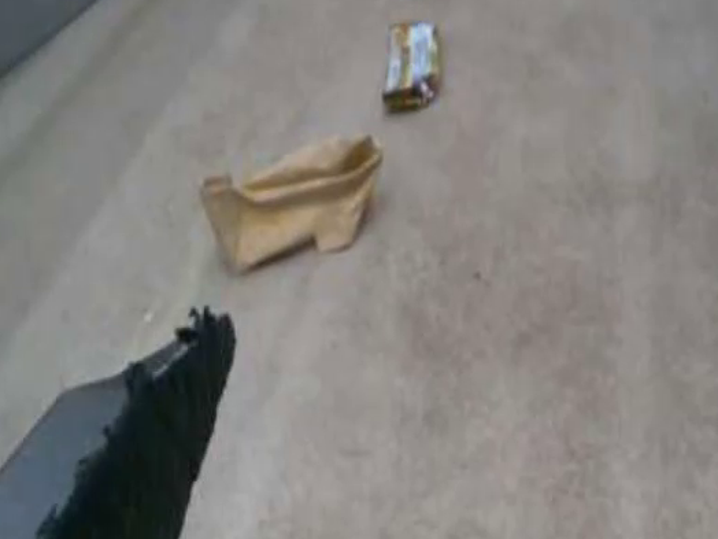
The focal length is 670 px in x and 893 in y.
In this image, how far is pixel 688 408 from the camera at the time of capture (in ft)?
1.603

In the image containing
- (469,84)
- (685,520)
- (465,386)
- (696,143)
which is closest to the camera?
(685,520)

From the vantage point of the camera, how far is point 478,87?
2.814ft

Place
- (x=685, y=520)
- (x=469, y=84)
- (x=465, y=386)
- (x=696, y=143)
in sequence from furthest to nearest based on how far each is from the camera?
(x=469, y=84) → (x=696, y=143) → (x=465, y=386) → (x=685, y=520)

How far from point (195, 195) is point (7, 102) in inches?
17.54

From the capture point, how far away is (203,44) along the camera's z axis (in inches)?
43.47

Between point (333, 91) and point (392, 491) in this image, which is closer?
point (392, 491)

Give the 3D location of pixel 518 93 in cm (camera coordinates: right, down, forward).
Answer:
(20.2, -16.4, 82.9)

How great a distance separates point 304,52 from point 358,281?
432 mm

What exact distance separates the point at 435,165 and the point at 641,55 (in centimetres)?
30.4

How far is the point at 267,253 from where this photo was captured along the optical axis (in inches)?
28.00

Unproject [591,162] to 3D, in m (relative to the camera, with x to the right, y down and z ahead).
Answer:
(0.255, -0.088, 0.711)

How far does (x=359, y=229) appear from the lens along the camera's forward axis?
724 millimetres

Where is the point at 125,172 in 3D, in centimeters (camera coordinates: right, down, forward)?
(-29.0, -9.0, 90.0)

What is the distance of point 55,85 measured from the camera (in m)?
1.110

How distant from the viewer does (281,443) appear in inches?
22.12

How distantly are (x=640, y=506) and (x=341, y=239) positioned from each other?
1.220 feet

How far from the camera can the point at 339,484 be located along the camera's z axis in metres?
0.522

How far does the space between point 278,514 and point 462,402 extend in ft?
0.530

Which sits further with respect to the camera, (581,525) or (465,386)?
(465,386)

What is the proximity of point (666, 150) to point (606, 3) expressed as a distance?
299 millimetres

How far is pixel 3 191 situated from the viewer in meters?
0.929
